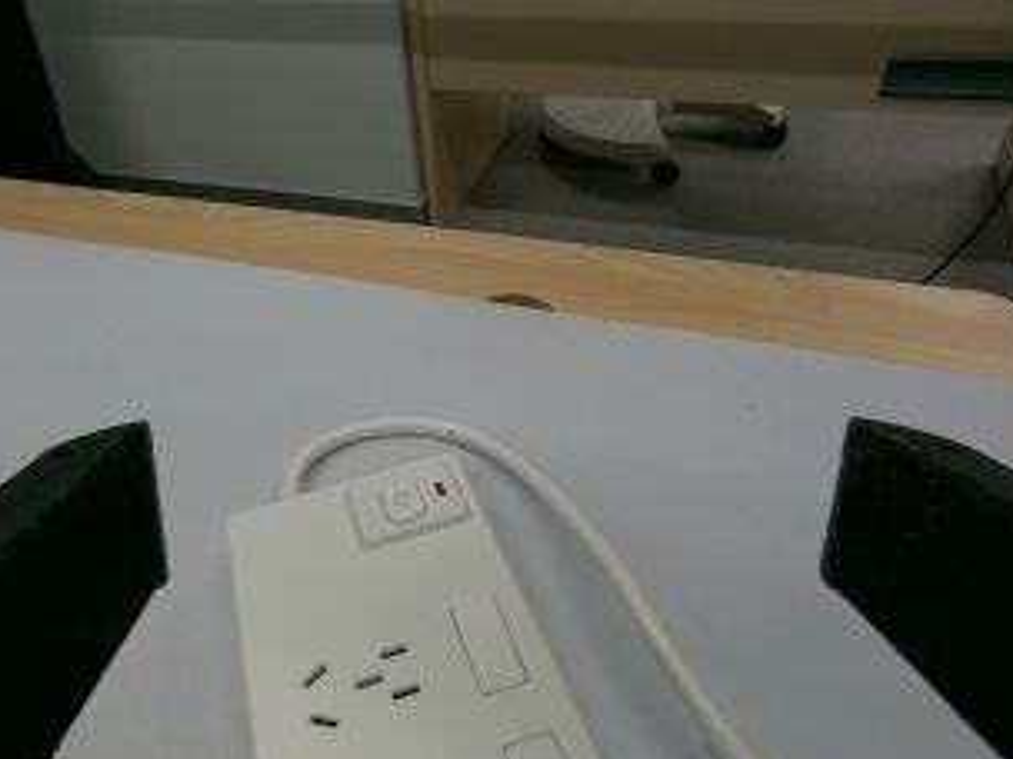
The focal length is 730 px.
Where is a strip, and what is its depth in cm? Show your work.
Pixel: (408, 664)
Endpoints: (246, 661), (533, 625)
Size in the image = sqrt((533 - 246)^2 + (661 - 625)^2) = 289 px
Physical size: about 8.5 cm
Distance from the camera = focal length * physical size / size in the image = 730 * 8.5 / 289 = 21.5 cm
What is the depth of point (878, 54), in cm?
109.1
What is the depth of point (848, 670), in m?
0.217
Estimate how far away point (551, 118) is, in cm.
173.1
